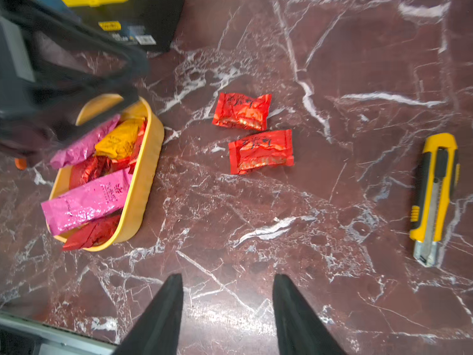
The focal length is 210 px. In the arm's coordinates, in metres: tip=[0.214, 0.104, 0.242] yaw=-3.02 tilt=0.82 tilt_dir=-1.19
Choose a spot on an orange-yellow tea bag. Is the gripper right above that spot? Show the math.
Orange-yellow tea bag: at (120, 139)
Going straight down, the gripper lands at: (269, 254)
Gap right in the picture ≈ -0.241 m
Gap up in the picture ≈ 0.171 m
Picture right, in the arm's axes = (cos(yaw), sin(yaw)) = (cos(-3.02), sin(-3.02)) = (-0.993, -0.121)
Picture up, in the arm's axes = (-sin(yaw), cos(yaw)) = (0.121, -0.993)
Move = gap right · picture right + gap up · picture up = -0.241 · (-0.993, -0.121) + 0.171 · (0.121, -0.993) = (0.260, -0.141) m
Goal = tip + move = (0.214, 0.104) + (0.260, -0.141) = (0.474, -0.037) m
Distance to move = √(0.260² + (-0.141)²) = 0.296 m
Lined up (within 0.02 m)? 0.296 ≥ 0.02, so no
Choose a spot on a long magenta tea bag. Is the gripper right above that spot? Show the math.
Long magenta tea bag: at (87, 201)
Going straight down, the gripper lands at: (269, 254)
Gap right in the picture ≈ -0.273 m
Gap up in the picture ≈ 0.070 m
Picture right, in the arm's axes = (cos(yaw), sin(yaw)) = (cos(-3.02), sin(-3.02)) = (-0.993, -0.121)
Picture up, in the arm's axes = (-sin(yaw), cos(yaw)) = (0.121, -0.993)
Move = gap right · picture right + gap up · picture up = -0.273 · (-0.993, -0.121) + 0.070 · (0.121, -0.993) = (0.280, -0.036) m
Goal = tip + move = (0.214, 0.104) + (0.280, -0.036) = (0.494, 0.068) m
Distance to move = √(0.280² + (-0.036)²) = 0.282 m
Lined up (within 0.02 m)? 0.282 ≥ 0.02, so no
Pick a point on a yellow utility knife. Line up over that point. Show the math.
Yellow utility knife: at (434, 197)
Going straight down, the gripper lands at: (269, 254)
Gap right in the picture ≈ 0.205 m
Gap up in the picture ≈ 0.066 m
Picture right, in the arm's axes = (cos(yaw), sin(yaw)) = (cos(-3.02), sin(-3.02)) = (-0.993, -0.121)
Picture up, in the arm's axes = (-sin(yaw), cos(yaw)) = (0.121, -0.993)
Move = gap right · picture right + gap up · picture up = 0.205 · (-0.993, -0.121) + 0.066 · (0.121, -0.993) = (-0.196, -0.090) m
Goal = tip + move = (0.214, 0.104) + (-0.196, -0.090) = (0.018, 0.014) m
Distance to move = √((-0.196)² + (-0.090)²) = 0.216 m
Lined up to begin with (within 0.02 m)? 0.216 ≥ 0.02, so no
